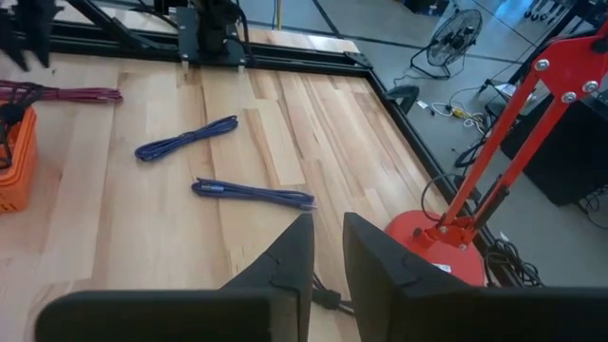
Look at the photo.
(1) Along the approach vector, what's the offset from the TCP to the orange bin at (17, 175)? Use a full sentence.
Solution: The fingertips would draw even with the orange bin at (17, 175) after a forward move of 184 mm.
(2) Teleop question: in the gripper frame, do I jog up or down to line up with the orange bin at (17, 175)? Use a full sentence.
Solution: To aim directly at the orange bin at (17, 175), the end effector must shift, in its own frame, down.
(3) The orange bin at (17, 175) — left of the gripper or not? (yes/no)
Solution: Yes
